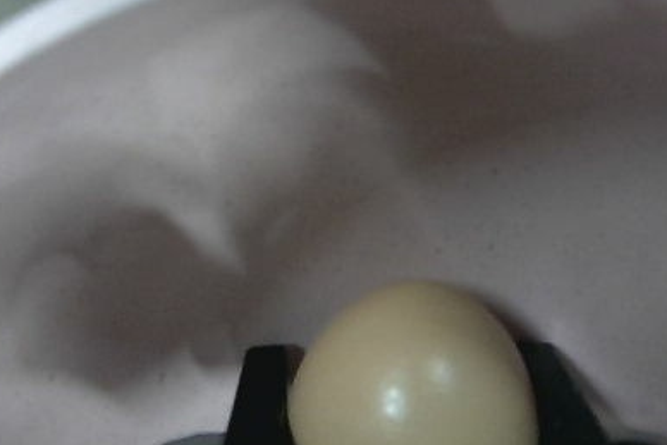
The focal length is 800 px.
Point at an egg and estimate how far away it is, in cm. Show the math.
Pixel: (409, 408)
Endpoints: (289, 400), (532, 400)
Apparent size = 532 - 289 = 243 px
Physical size ≈ 3.9 cm
Depth = focal length × physical size / apparent size = 800 × 3.9 / 243 = 12.8 cm
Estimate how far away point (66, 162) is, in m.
0.144
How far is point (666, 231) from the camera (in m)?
0.136
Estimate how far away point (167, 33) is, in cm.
13.8
